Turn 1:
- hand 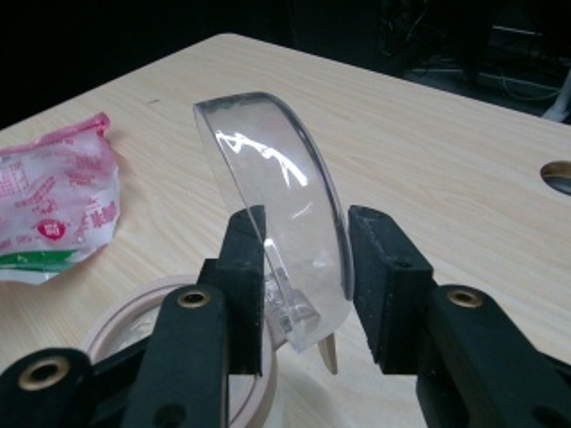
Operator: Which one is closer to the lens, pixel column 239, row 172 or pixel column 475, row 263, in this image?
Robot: pixel column 239, row 172
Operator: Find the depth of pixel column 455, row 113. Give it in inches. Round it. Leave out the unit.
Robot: 17
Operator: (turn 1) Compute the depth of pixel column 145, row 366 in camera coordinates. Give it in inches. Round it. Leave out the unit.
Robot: 2
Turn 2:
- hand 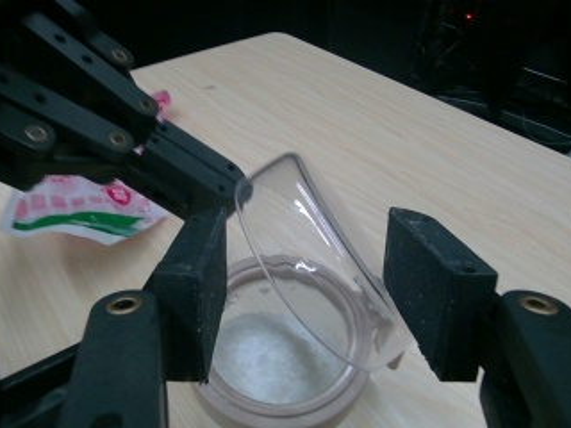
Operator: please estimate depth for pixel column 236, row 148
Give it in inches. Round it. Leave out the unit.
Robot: 16
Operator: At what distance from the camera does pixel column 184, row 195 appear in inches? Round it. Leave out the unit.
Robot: 5
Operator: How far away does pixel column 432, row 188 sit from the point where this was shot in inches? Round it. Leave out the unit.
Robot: 15
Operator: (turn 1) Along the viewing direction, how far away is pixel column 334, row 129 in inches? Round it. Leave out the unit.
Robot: 16
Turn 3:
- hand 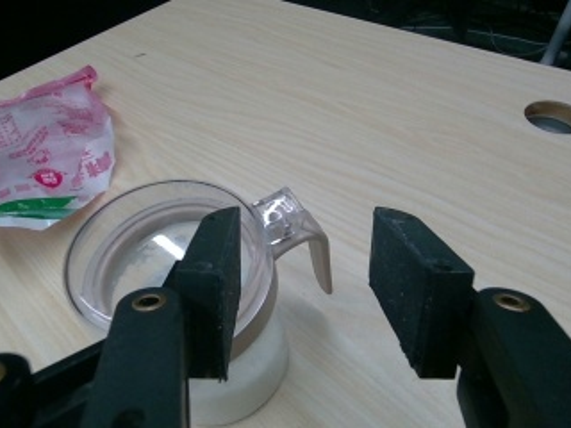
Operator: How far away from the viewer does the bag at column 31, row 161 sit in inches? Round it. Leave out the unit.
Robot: 12
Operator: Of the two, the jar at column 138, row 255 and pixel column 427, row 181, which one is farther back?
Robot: pixel column 427, row 181
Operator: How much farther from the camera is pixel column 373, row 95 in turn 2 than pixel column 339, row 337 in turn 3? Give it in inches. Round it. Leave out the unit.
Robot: 11
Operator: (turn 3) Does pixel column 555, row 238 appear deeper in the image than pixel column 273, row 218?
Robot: Yes
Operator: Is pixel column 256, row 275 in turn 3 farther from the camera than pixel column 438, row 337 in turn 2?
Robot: Yes
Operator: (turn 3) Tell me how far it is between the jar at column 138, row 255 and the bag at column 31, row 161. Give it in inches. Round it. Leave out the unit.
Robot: 8
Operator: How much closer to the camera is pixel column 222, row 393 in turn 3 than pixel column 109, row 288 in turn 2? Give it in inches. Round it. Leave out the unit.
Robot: 4
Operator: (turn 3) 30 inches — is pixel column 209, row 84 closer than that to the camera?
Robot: Yes
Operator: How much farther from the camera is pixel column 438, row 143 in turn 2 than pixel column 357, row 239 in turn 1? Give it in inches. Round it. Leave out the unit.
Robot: 13
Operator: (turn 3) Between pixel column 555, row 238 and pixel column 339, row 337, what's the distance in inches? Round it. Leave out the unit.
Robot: 6
